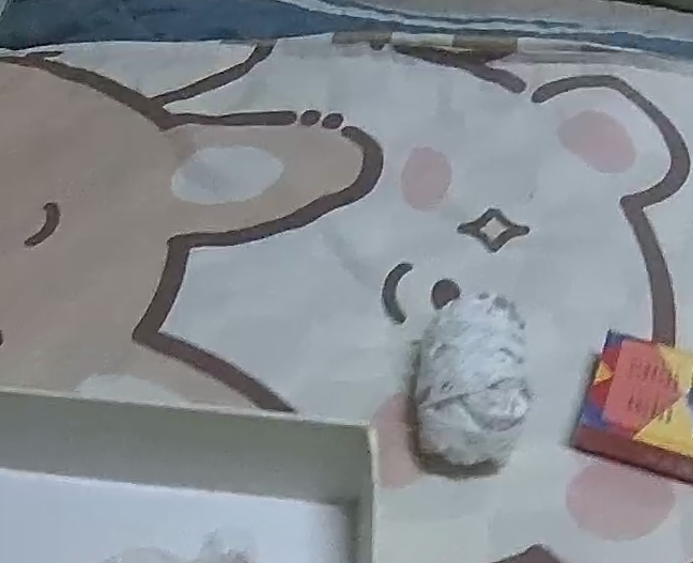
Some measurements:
> I want to know how far the surface at (111, 434) is from the camera.
Roughly 12 in.
> Is the surface at (16, 112) more in the foreground than the surface at (355, 269)?
No.
> I'm trying to figure out if the surface at (120, 379) or the surface at (258, 524) is closer to the camera. Which?
The surface at (258, 524).
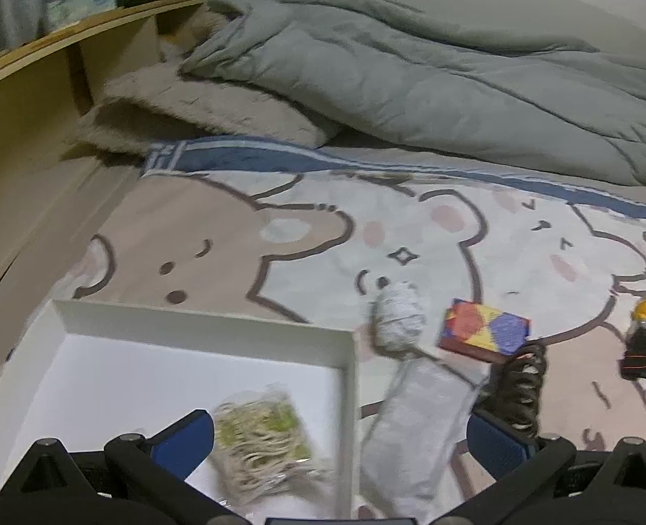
> I want to know how far the surface at (368, 36) is from the camera.
Roughly 28 in.
> Is the surface at (596, 75) more in the foreground than the surface at (381, 111)?
No.
> I'm trying to figure out if the surface at (32, 179) or the surface at (451, 361) is closer to the camera. Which?
The surface at (451, 361).
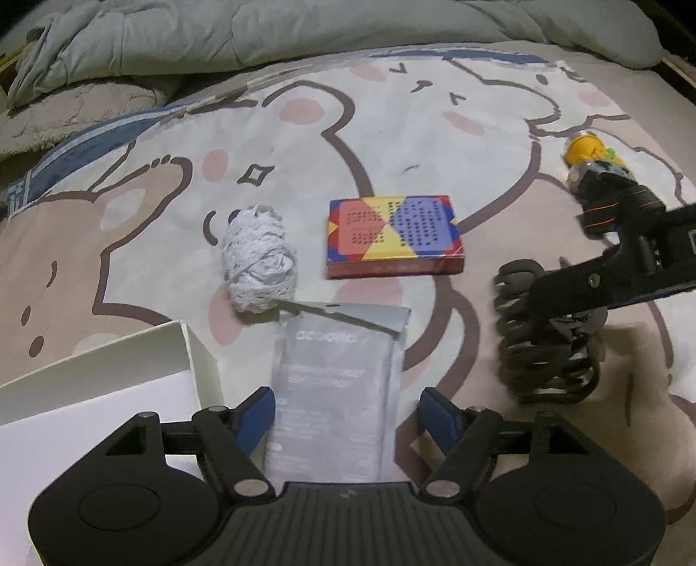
> I want to know how far the surface at (530, 141) is from the camera.
Roughly 11 in.
> Is the surface at (449, 114) more in the foreground than the surface at (532, 230)?
No.
> I'm trying to figure out if the surface at (609, 290) or the surface at (311, 334) is closer to the camera. Which?
The surface at (609, 290).
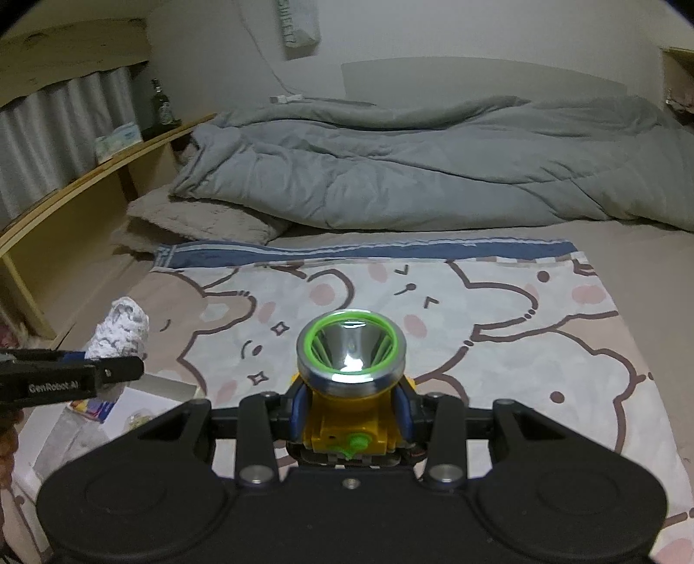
> I want to know how far the surface at (535, 333) is from the camera.
Roughly 17 in.
> Is the surface at (258, 352) more in the foreground than the surface at (507, 214)?
Yes.
> I'm trying to figure out if the surface at (366, 119) or the surface at (226, 450) is closer to the camera. Which?
The surface at (226, 450).
